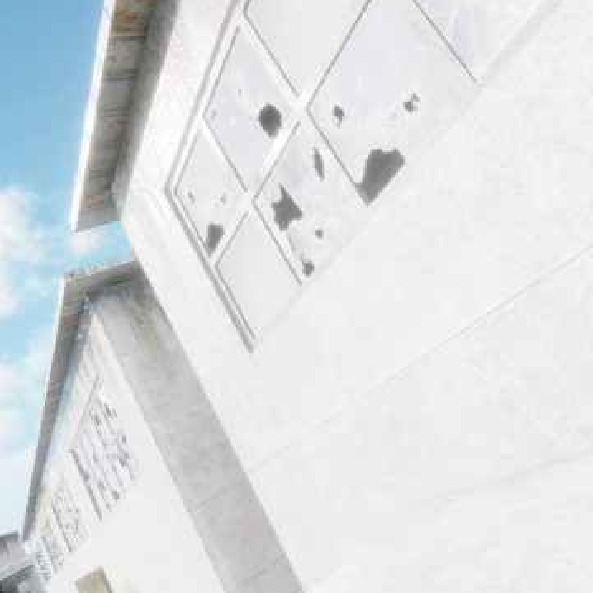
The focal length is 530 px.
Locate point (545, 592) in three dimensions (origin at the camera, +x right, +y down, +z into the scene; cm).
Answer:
(78, 92, 162)

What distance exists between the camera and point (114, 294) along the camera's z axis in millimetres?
9453

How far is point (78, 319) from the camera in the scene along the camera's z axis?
10013 mm

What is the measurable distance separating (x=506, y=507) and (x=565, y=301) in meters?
1.10

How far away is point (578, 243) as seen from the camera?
99.4 inches

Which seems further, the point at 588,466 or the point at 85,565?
the point at 85,565

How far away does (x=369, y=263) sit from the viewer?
3.69 m

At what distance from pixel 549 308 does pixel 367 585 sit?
5.69ft

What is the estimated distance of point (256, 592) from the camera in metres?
8.04

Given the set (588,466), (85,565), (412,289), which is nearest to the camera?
(588,466)

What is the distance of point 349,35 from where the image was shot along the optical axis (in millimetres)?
3404

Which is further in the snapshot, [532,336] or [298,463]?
[298,463]

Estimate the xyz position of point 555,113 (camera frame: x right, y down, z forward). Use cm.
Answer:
(122, -86, 246)

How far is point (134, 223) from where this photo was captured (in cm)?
678

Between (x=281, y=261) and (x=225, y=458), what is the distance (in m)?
5.30

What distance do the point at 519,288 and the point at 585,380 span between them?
1.90 feet

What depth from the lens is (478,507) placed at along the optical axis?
9.67 ft

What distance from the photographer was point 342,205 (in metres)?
8.91

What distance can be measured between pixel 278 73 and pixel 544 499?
3327mm

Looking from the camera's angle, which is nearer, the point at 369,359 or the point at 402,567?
the point at 402,567

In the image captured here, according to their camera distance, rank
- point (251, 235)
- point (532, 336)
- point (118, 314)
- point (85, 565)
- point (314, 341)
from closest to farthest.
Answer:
1. point (532, 336)
2. point (314, 341)
3. point (251, 235)
4. point (118, 314)
5. point (85, 565)

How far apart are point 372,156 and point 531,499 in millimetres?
8258

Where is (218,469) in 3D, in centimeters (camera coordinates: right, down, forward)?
(-126, 285, 870)
